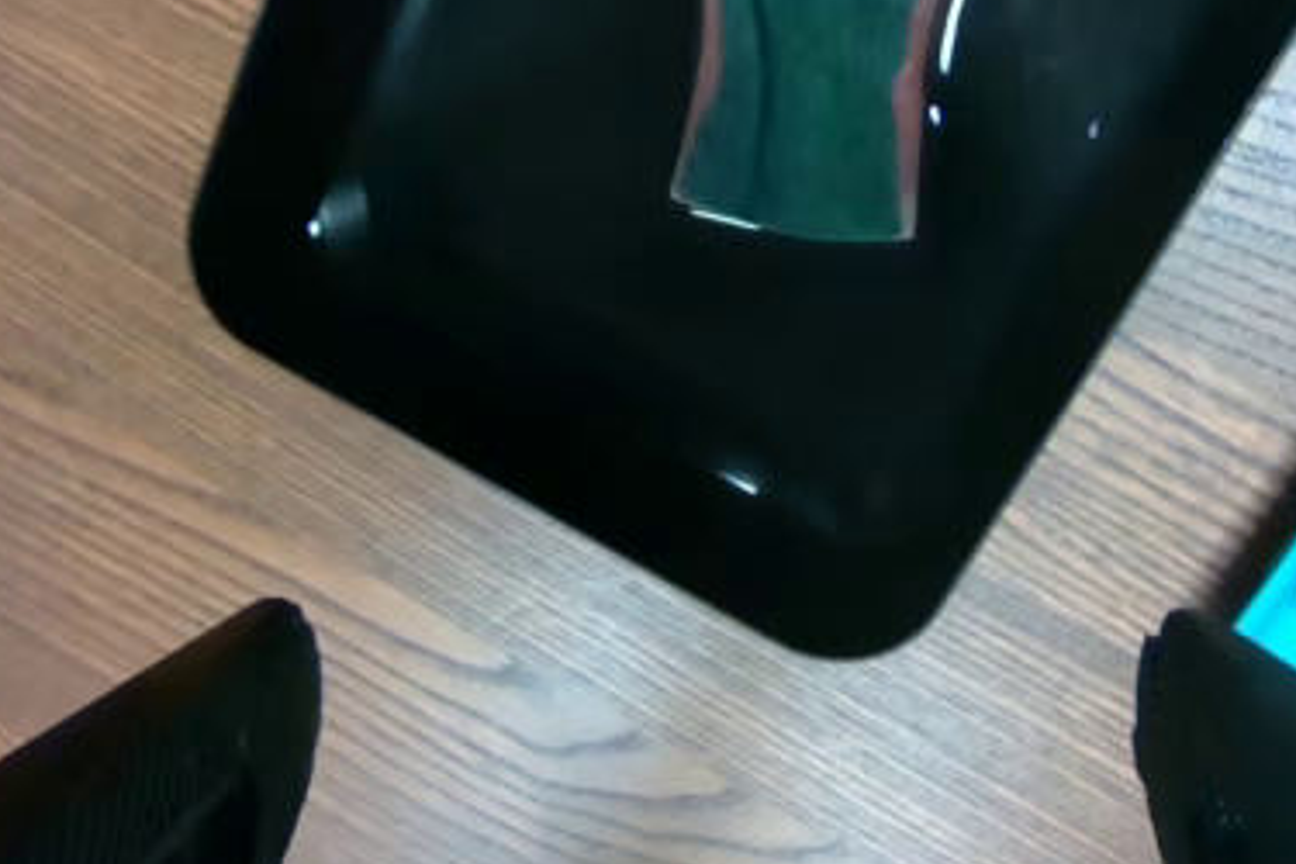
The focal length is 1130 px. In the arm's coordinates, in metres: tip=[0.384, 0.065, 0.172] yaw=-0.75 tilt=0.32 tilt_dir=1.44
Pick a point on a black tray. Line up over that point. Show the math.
Black tray: pixel (762, 399)
Spot straight below the gripper: (864, 266)
Error right in the image ≈ -0.024 m
Error up in the image ≈ -0.035 m
Image right, in the arm's axes = (cos(yaw), sin(yaw)) = (cos(-0.75), sin(-0.75)) = (0.732, -0.682)
Image up, in the arm's axes = (-sin(yaw), cos(yaw)) = (0.682, 0.732)
Move = error right × image right + error up × image up = -0.024 × (0.732, -0.682) + (-0.035) × (0.682, 0.732) = (-0.041, -0.009) m
New position = tip + move = (0.384, 0.065) + (-0.041, -0.009) = (0.343, 0.056) m
Length of the move = √((-0.041)² + (-0.009)²) = 0.042 m
Lined up to begin with (within 0.02 m)? 0.042 ≥ 0.02, so no
